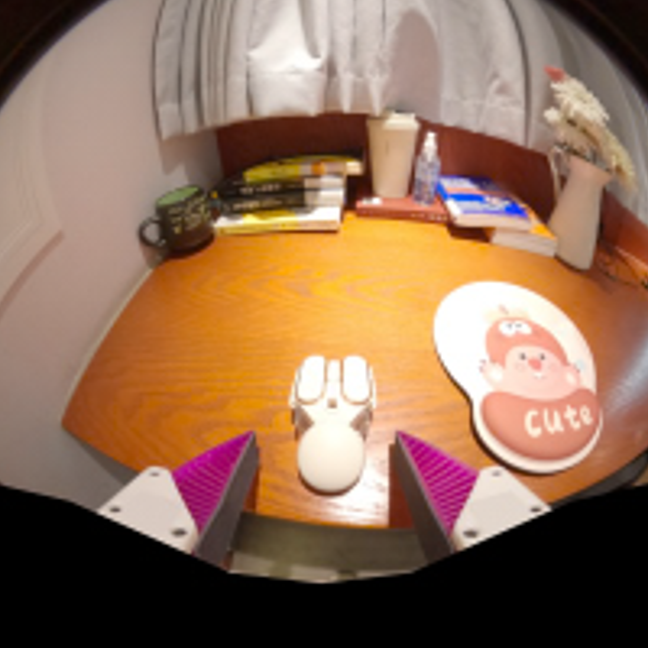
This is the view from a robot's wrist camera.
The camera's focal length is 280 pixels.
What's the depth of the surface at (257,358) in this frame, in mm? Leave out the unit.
268
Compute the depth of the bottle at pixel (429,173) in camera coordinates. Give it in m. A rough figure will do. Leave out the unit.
0.40
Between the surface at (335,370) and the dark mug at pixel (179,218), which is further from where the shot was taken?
dark mug at pixel (179,218)
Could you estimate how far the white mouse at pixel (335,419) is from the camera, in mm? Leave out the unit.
186
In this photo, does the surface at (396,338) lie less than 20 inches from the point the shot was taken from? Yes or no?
yes
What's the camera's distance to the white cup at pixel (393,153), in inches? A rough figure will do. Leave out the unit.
16
